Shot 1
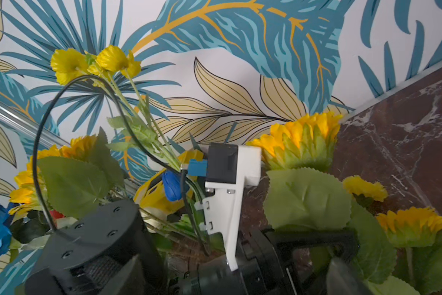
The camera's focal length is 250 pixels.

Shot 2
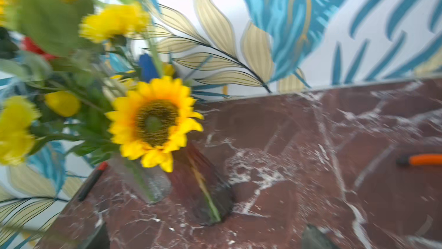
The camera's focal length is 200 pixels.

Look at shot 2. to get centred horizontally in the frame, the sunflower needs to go right.
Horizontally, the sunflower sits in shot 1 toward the right.
